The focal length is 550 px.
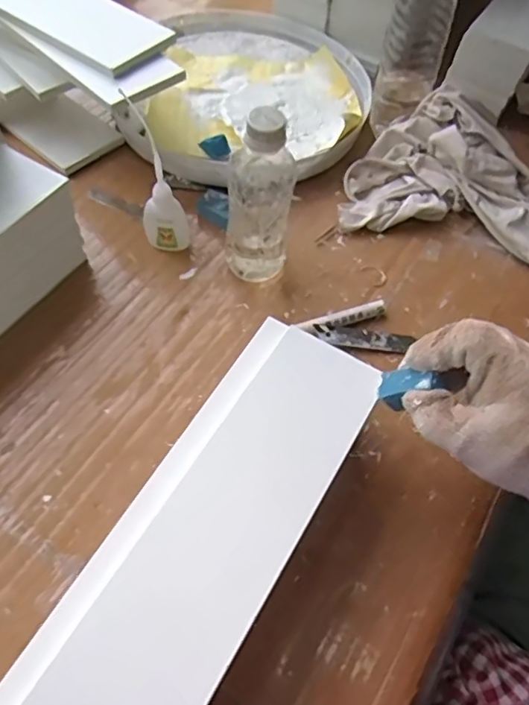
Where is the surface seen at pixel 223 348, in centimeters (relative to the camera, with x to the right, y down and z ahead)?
(-3.7, -0.4, 49.2)

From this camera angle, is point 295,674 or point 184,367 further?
point 184,367

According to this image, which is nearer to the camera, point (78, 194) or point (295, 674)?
point (295, 674)

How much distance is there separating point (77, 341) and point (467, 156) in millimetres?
428

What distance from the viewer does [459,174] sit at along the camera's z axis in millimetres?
587

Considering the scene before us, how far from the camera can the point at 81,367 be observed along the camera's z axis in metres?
0.474

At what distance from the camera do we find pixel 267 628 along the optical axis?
37.2 centimetres

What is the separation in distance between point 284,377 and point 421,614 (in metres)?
0.191

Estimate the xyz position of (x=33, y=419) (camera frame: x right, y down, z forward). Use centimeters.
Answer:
(-18.6, 5.4, 44.6)

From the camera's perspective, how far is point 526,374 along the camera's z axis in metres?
0.328

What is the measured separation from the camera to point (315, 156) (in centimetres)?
59.0

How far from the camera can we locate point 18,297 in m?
0.485

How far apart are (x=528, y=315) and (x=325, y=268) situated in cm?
20.3

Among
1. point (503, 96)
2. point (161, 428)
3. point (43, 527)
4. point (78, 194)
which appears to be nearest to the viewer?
point (43, 527)

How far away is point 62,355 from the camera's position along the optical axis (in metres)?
0.476

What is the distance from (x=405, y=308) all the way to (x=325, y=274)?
8.4 centimetres

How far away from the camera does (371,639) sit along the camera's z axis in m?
0.378

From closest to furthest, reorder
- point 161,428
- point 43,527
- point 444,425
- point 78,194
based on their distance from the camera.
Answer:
point 444,425, point 43,527, point 161,428, point 78,194

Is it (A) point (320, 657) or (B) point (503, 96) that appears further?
(B) point (503, 96)

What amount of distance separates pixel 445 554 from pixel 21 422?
0.344 metres

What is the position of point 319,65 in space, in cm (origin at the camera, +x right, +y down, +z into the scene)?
(6.9, -35.9, 69.3)

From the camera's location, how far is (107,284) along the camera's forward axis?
524 mm

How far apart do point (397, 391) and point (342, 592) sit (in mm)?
149
